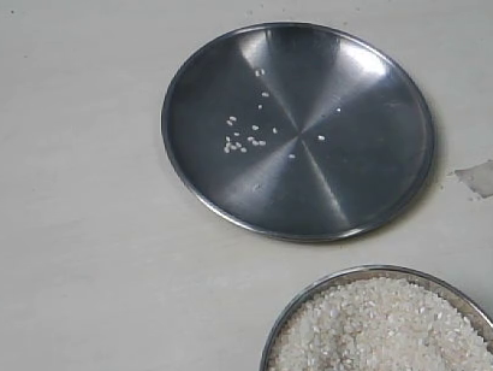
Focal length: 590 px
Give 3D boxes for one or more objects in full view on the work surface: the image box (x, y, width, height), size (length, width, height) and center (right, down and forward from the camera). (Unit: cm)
- round metal plate: [162, 23, 273, 218], [19.4, 19.1, 1.6], [4.1, -4.3, 45.4] cm

